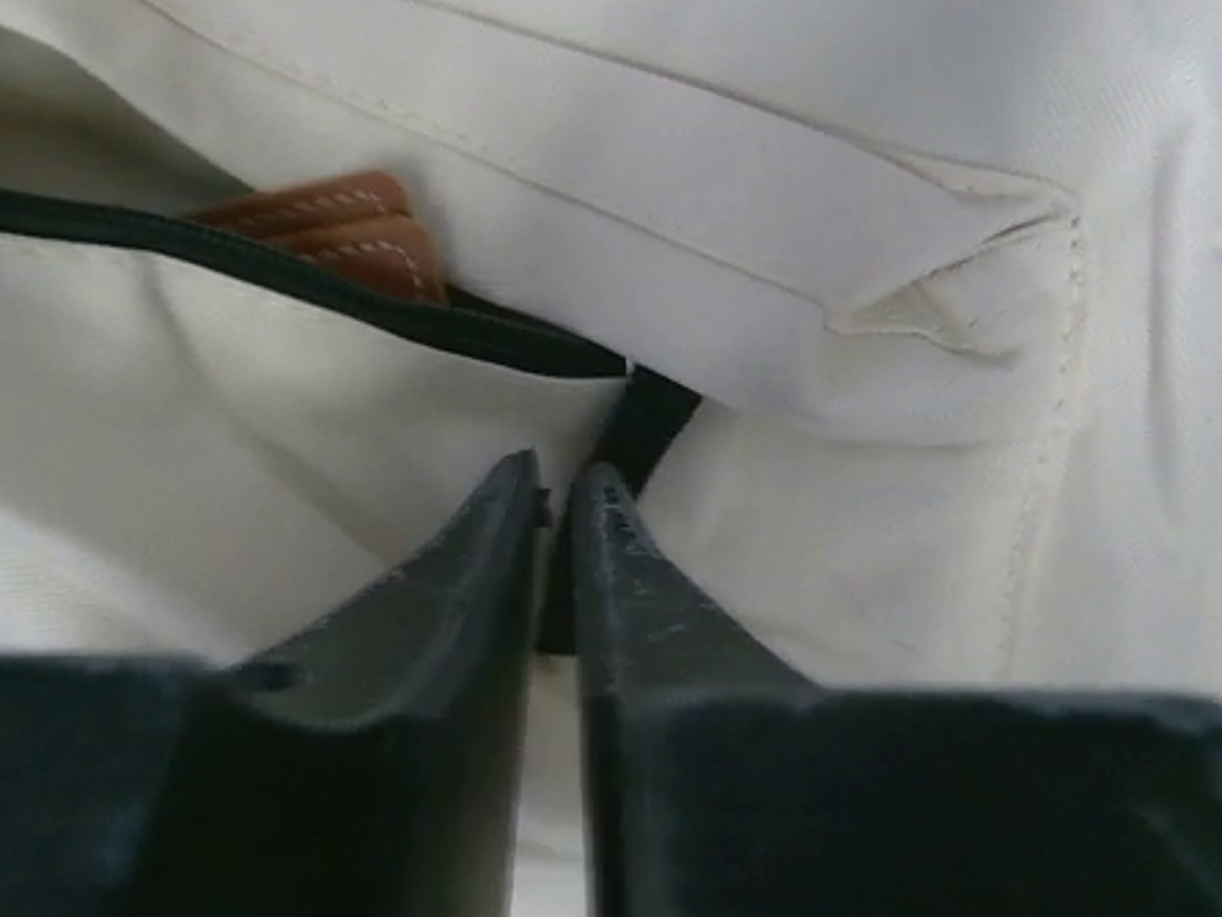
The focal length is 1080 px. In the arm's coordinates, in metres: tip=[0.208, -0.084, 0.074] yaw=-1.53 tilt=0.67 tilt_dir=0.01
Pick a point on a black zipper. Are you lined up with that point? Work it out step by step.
Black zipper: pixel (484, 336)
Spot straight below the gripper: (560, 447)
Error right in the image ≈ -0.011 m
Error up in the image ≈ 0.019 m
Image right, in the arm's axes = (cos(yaw), sin(yaw)) = (cos(-1.53), sin(-1.53)) = (0.041, -0.999)
Image up, in the arm's axes = (-sin(yaw), cos(yaw)) = (0.999, 0.041)
Move = error right × image right + error up × image up = -0.011 × (0.041, -0.999) + 0.019 × (0.999, 0.041) = (0.019, 0.012) m
Target = tip + move = (0.208, -0.084) + (0.019, 0.012) = (0.227, -0.072) m
Distance to move = √(0.019² + 0.012²) = 0.022 m
Lined up (within 0.02 m)? 0.022 ≥ 0.02, so no
